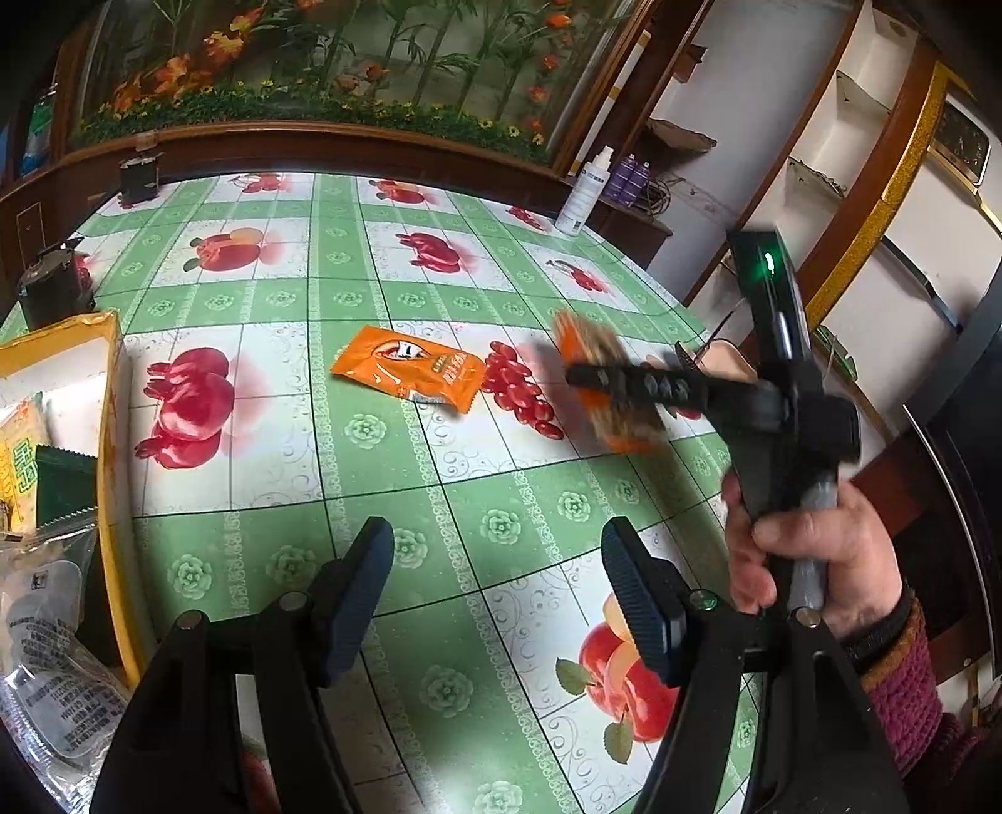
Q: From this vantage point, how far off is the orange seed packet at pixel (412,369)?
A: Looks like 0.222 meters.
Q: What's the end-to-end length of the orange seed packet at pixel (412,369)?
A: Looks like 0.087 meters.
